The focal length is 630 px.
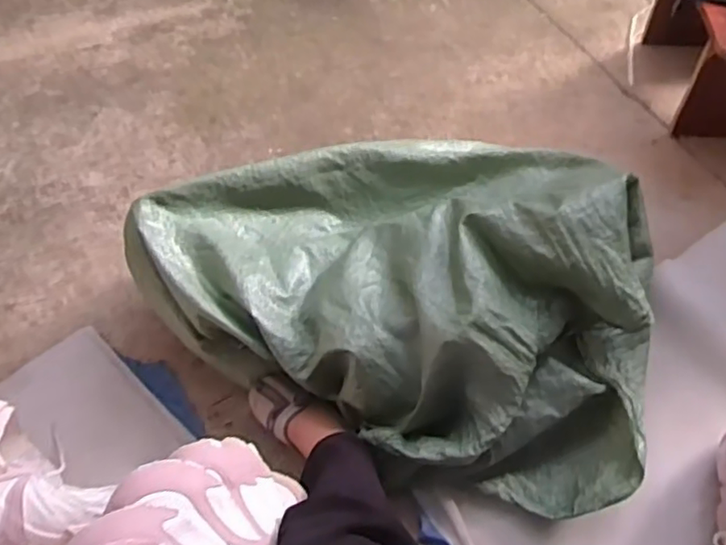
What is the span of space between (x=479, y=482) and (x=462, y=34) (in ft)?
3.87

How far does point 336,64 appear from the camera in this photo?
1.58 metres

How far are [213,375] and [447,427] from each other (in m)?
0.40

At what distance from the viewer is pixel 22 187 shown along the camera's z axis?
136.3cm

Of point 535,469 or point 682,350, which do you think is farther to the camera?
point 682,350

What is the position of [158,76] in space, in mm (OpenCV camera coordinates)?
(-477, -466, 1580)

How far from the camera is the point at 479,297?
84.9 cm

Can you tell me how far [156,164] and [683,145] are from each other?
3.736 ft

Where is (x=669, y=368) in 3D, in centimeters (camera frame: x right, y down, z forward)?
(53.5, 16.9, 103.5)

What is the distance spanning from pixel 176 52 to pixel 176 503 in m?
1.33

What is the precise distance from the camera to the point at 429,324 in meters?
0.86

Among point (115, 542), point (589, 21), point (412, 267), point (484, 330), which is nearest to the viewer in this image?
point (115, 542)

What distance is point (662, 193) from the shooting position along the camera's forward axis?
1269 mm

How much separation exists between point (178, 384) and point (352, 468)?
415 millimetres

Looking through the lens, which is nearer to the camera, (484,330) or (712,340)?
(484,330)

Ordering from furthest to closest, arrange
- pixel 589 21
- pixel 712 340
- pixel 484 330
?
pixel 589 21 → pixel 712 340 → pixel 484 330

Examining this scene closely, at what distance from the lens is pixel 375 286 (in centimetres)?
94.4

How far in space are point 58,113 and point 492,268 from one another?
3.602 feet

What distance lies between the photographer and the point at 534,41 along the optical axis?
1.59m

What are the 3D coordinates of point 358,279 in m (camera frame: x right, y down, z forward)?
(-0.004, 0.010, 0.939)

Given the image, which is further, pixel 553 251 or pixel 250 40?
pixel 250 40

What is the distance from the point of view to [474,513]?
0.92 m

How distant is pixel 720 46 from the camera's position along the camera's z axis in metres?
1.13
